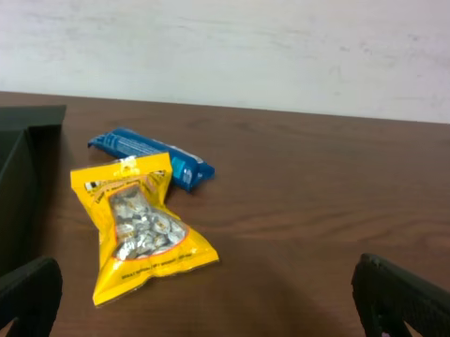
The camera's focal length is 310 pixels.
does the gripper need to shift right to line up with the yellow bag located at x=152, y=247 No
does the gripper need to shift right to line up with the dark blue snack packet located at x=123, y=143 No
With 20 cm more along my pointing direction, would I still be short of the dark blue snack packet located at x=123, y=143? Yes
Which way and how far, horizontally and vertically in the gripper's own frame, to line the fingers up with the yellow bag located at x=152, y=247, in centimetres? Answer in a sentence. Aligning the claw with the yellow bag located at x=152, y=247 in the gripper's own frame takes 4.7 cm left and 10.5 cm down.
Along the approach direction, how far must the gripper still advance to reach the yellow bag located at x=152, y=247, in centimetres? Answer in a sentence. The remaining forward travel before the fingers are even with the yellow bag located at x=152, y=247 is 14.3 cm.
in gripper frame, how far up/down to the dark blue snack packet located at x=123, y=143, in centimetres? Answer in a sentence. In the tool frame, the vertical correction needed to align with the dark blue snack packet located at x=123, y=143 is 6.8 cm down.
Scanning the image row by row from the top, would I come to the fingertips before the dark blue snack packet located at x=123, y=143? No.
